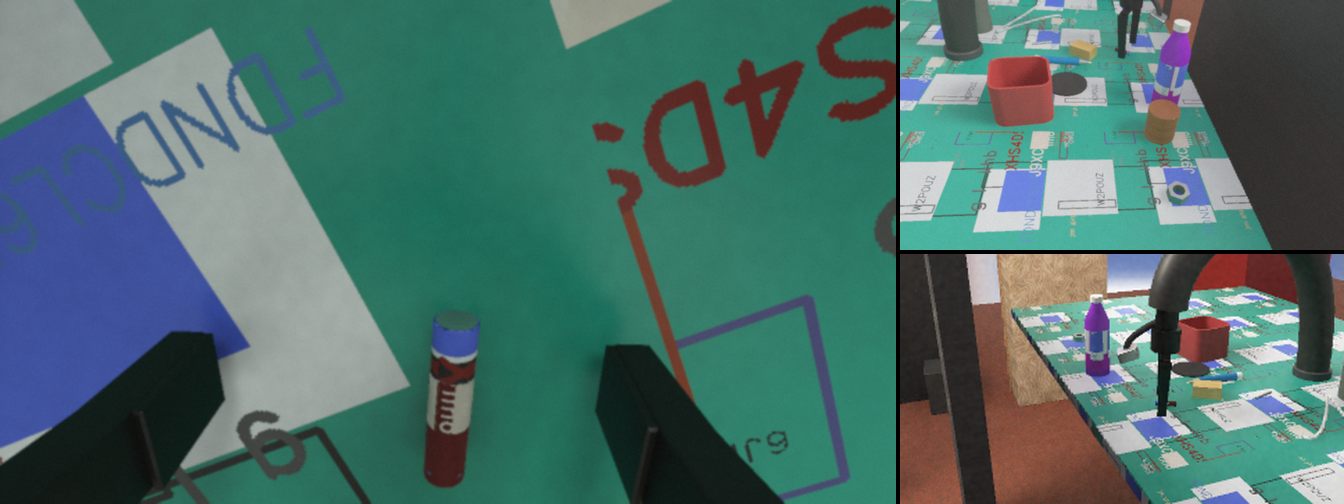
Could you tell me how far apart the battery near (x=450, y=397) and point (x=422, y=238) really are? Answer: 3.6cm
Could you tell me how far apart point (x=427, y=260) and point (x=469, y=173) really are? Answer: 2.2cm
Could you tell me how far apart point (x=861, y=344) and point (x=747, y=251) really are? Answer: 3.9cm
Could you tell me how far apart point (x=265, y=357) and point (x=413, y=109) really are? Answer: 6.9cm
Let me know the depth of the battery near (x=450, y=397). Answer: 10.9cm
